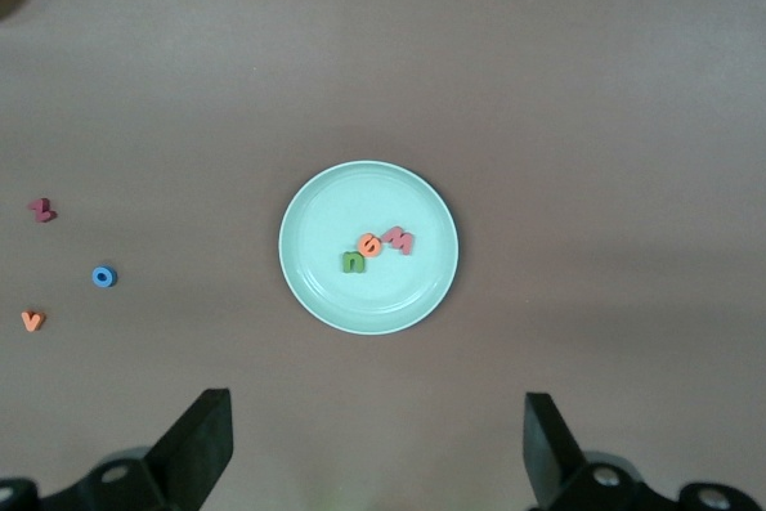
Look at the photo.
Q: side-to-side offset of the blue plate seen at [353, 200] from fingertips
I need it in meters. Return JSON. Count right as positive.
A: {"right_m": -0.054}
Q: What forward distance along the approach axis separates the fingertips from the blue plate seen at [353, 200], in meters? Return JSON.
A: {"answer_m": 0.402}
